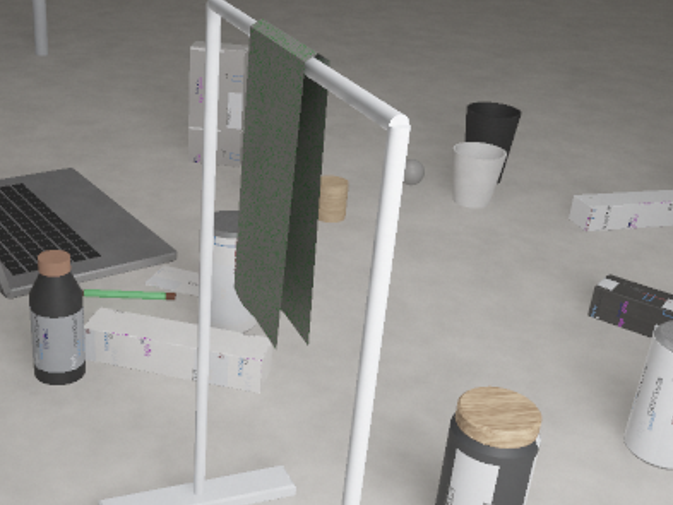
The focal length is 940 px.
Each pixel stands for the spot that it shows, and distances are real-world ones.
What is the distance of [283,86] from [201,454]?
1.180ft

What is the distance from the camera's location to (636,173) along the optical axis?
1.587 metres

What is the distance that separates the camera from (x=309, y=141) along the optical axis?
0.493 metres

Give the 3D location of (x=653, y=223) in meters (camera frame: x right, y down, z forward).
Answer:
(0.445, -0.040, 1.382)

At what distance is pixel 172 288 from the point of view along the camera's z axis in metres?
1.085

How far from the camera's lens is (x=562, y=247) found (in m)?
1.293

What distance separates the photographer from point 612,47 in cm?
243.8

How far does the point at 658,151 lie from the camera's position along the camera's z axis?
5.587 feet

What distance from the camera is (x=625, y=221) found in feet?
4.475

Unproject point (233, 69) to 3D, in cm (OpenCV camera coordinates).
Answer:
(-15.4, -27.3, 140.0)

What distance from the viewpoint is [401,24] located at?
250.6 centimetres

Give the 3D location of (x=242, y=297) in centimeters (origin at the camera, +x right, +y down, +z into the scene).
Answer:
(-5.7, 2.7, 56.1)

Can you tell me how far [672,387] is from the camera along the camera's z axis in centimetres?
83.2
